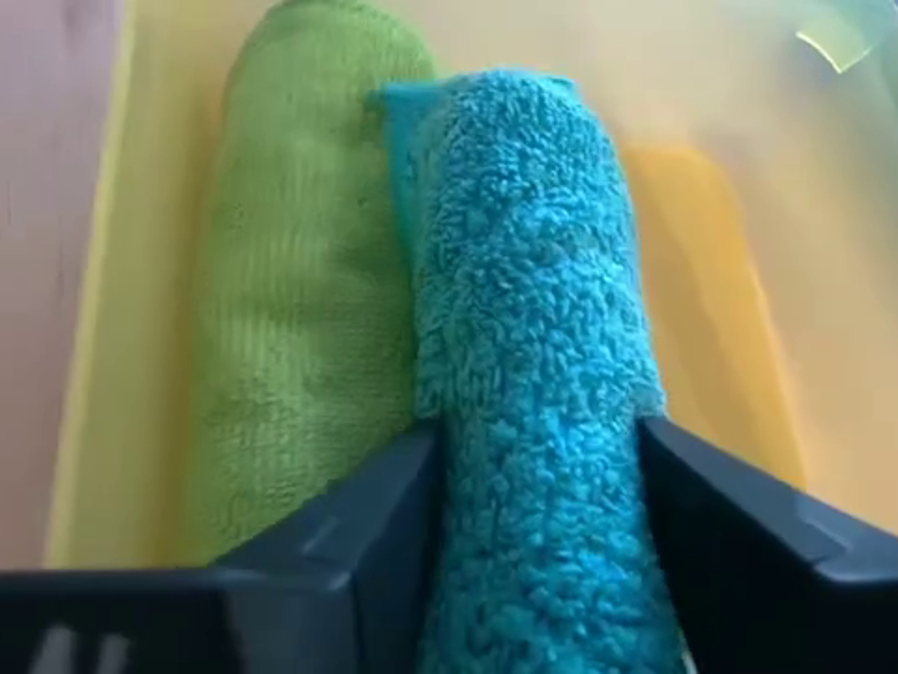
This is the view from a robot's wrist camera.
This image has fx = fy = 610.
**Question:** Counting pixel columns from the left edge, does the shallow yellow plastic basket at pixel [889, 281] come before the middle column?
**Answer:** no

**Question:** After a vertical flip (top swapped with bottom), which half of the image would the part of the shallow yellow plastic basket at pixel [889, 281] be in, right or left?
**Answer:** right

